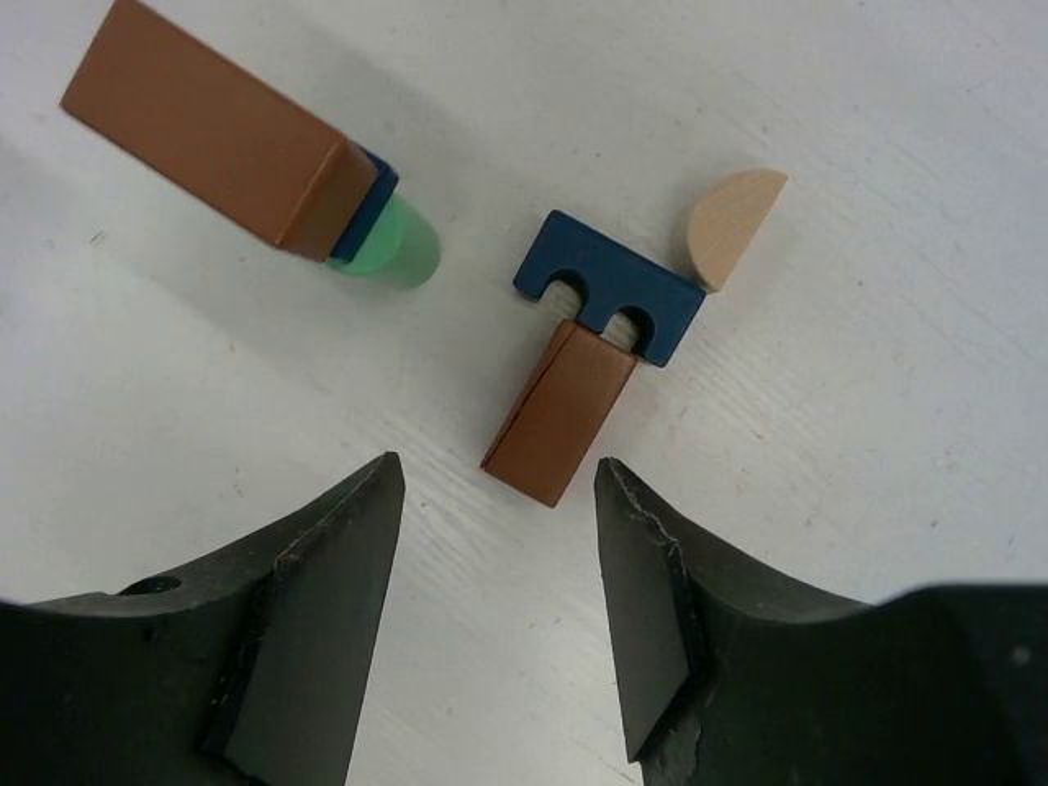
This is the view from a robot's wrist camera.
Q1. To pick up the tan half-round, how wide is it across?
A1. 22 millimeters

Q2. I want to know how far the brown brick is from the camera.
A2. 218 millimeters

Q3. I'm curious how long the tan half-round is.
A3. 37 millimeters

